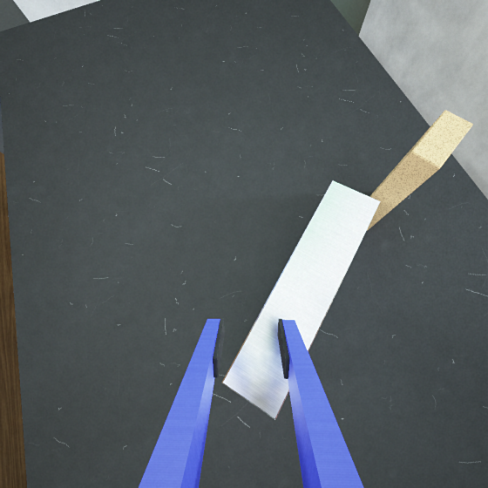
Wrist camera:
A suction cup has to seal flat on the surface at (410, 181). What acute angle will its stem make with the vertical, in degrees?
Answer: 90°
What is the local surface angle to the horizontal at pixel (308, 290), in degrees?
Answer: 0°
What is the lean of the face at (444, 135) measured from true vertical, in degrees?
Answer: 90°
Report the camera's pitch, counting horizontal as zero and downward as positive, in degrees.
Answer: 72°
